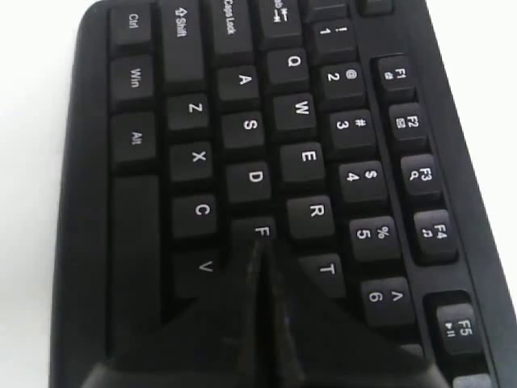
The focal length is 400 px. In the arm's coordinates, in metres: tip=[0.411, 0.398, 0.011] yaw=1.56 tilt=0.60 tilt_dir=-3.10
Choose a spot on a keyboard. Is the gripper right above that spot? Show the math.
Keyboard: at (242, 121)
Spot straight below the gripper: (263, 288)
Offset right in the image: about -0.009 m
Offset up in the image: about 0.057 m
Image right, in the arm's axes = (cos(yaw), sin(yaw)) = (cos(1.56), sin(1.56)) = (0.011, 1.000)
Image up, in the arm's axes = (-sin(yaw), cos(yaw)) = (-1.000, 0.011)
Move = offset right * image right + offset up * image up = -0.009 * (0.011, 1.000) + 0.057 * (-1.000, 0.011) = (-0.057, -0.008) m
Target = tip + move = (0.411, 0.398) + (-0.057, -0.008) = (0.354, 0.390) m
Length of the move = sqrt((-0.057)^2 + (-0.008)^2) = 0.058 m
Lined up (within 0.02 m)? 0.058 >= 0.02, so no
